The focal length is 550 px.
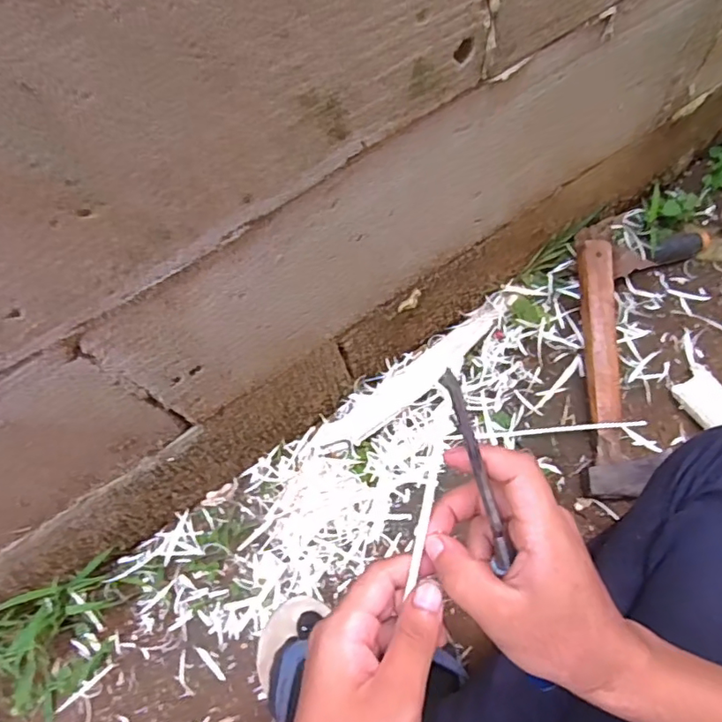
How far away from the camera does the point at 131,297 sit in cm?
33.6

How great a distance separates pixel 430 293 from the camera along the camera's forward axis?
58.9 centimetres

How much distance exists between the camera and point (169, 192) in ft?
0.956

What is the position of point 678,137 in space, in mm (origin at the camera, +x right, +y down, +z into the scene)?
(374, -261, 646)

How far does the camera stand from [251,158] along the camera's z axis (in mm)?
307

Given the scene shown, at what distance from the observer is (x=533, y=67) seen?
0.391 meters

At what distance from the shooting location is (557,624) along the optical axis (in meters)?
0.248

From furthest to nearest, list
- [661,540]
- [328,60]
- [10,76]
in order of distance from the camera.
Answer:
[661,540], [328,60], [10,76]

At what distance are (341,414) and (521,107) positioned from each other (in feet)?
1.284

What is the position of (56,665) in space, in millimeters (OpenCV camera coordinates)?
(-340, 342, 621)

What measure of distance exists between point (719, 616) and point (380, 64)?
1.260 ft

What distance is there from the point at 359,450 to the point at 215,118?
1.501 ft

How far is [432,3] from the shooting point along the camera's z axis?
29.3cm

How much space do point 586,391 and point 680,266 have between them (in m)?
0.235

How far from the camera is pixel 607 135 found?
1.773ft

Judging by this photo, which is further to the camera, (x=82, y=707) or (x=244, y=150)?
(x=82, y=707)

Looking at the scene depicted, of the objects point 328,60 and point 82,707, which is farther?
point 82,707

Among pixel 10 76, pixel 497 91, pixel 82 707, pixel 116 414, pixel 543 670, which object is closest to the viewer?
pixel 10 76

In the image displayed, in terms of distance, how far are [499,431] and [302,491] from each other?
9.71 inches

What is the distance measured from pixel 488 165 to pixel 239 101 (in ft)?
0.797

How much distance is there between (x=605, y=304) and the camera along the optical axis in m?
0.664

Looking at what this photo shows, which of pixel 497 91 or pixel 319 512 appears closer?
pixel 497 91

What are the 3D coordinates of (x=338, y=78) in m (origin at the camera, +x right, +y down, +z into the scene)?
(-0.011, -0.145, 0.298)
